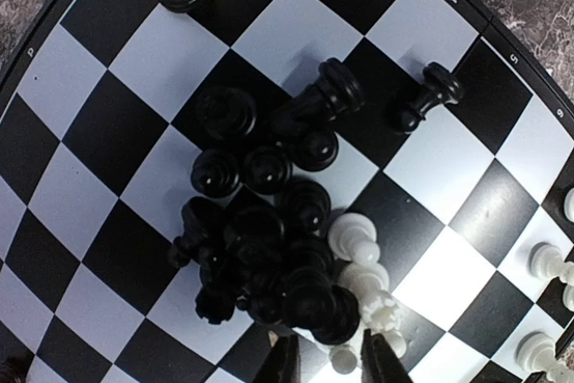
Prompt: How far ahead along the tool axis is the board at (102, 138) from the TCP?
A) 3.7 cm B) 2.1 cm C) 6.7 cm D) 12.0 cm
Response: A) 3.7 cm

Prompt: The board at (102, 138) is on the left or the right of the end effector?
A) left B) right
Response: A) left

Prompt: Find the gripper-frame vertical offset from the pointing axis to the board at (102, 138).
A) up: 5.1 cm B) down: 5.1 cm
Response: A) up: 5.1 cm

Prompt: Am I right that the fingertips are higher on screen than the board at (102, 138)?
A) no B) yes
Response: A) no

